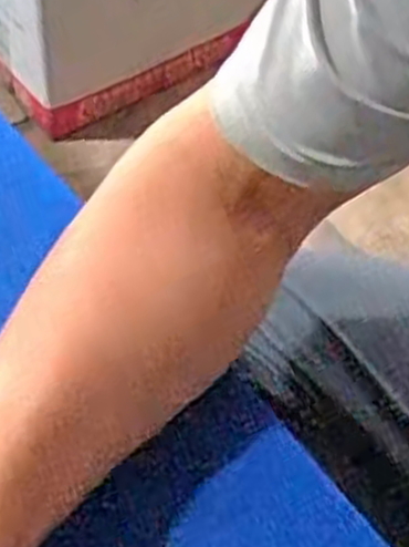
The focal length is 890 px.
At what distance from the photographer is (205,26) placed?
1370 mm

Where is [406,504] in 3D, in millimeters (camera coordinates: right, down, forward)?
(114, 130, 532)

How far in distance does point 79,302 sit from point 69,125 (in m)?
1.004

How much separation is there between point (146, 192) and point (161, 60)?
1.002m

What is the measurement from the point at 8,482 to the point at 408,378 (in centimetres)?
29.8

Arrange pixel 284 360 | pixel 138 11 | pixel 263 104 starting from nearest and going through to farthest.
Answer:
pixel 263 104
pixel 284 360
pixel 138 11

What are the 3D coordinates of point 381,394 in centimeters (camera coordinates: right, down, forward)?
(10.4, 7.0, 54.1)

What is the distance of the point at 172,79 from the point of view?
1.373 metres

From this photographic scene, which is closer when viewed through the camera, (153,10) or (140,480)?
(140,480)

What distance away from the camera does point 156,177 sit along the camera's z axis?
38.0 cm

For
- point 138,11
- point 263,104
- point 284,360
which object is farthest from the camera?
point 138,11

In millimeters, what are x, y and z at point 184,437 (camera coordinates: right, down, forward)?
(-9, 68, 379)

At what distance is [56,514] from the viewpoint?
334mm

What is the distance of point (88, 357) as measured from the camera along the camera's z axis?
13.59 inches

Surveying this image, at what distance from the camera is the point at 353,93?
0.328 meters

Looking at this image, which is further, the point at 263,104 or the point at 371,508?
the point at 371,508

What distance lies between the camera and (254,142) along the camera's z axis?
36.0 centimetres

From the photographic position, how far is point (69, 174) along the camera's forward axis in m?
1.287

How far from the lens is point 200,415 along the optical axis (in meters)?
0.386

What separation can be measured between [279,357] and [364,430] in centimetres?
6.6

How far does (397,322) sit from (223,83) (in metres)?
0.230

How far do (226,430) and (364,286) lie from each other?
0.184 metres

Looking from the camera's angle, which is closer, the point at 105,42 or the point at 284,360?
the point at 284,360
